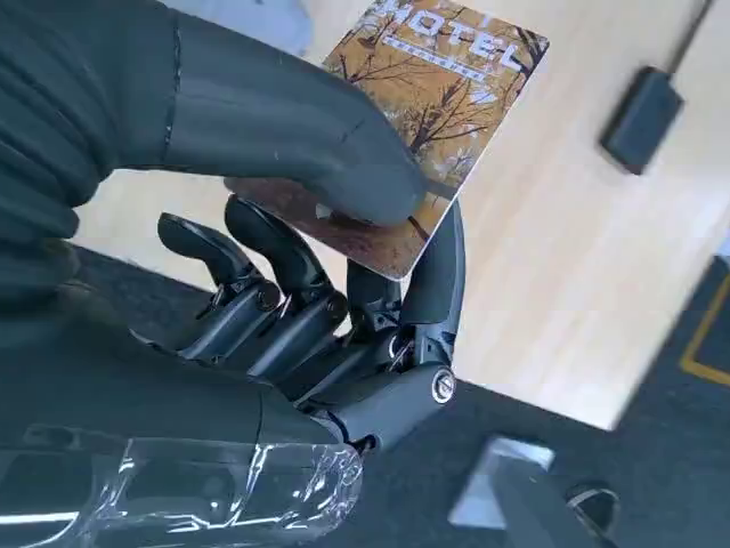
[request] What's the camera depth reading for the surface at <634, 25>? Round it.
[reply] approx. 35 centimeters
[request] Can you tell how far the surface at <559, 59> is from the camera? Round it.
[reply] approx. 34 centimeters
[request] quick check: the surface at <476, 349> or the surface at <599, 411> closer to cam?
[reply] the surface at <476, 349>
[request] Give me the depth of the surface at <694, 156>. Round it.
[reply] approx. 42 centimeters
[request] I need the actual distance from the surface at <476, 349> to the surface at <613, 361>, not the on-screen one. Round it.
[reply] approx. 17 centimeters
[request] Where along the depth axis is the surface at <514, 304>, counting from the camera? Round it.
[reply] approx. 40 centimeters
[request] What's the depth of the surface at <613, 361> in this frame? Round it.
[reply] approx. 46 centimeters
